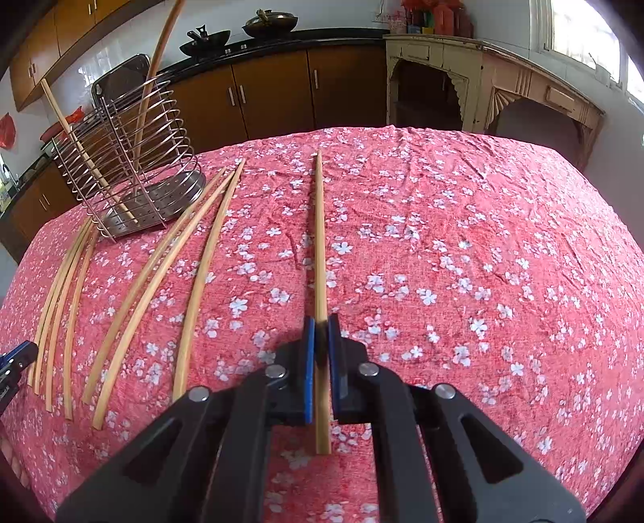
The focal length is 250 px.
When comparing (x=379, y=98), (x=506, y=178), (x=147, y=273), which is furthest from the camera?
(x=379, y=98)

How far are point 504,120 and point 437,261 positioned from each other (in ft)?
5.336

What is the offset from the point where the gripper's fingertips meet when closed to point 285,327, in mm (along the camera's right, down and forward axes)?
(-21, -1, 2)

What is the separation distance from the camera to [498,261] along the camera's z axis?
0.147 metres

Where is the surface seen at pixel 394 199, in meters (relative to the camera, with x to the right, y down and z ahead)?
(0.061, -0.053, 0.197)

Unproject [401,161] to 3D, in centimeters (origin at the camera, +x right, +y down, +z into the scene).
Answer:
(8.5, -10.7, 23.8)

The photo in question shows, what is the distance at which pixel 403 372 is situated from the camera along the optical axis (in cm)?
11.0

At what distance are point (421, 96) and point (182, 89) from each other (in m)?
1.256

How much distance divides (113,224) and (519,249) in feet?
1.272

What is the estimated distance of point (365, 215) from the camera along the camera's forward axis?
0.607 ft

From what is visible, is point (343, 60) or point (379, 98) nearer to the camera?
point (343, 60)

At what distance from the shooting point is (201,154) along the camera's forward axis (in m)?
0.294

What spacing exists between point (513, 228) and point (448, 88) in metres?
1.409

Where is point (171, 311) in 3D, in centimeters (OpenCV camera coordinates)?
(-10.0, 3.3, 14.2)

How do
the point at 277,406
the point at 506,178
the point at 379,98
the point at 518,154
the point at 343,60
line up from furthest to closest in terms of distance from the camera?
the point at 379,98
the point at 343,60
the point at 518,154
the point at 506,178
the point at 277,406

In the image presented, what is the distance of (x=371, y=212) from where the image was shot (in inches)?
7.38

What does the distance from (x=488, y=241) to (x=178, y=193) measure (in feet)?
0.939

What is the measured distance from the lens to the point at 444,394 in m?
0.064

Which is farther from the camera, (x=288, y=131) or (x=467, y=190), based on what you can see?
(x=288, y=131)

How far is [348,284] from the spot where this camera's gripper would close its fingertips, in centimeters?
3.3

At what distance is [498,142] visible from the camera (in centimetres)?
29.2

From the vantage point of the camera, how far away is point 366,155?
0.815 ft

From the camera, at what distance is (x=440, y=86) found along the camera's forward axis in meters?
1.021

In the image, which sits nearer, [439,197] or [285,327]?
[285,327]

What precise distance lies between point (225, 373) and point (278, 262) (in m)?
0.079

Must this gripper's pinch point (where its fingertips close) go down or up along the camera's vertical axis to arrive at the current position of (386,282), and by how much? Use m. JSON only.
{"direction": "up", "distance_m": 0.025}

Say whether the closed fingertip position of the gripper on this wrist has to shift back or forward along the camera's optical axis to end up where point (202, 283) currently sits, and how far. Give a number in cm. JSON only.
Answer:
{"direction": "forward", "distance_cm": 2.2}
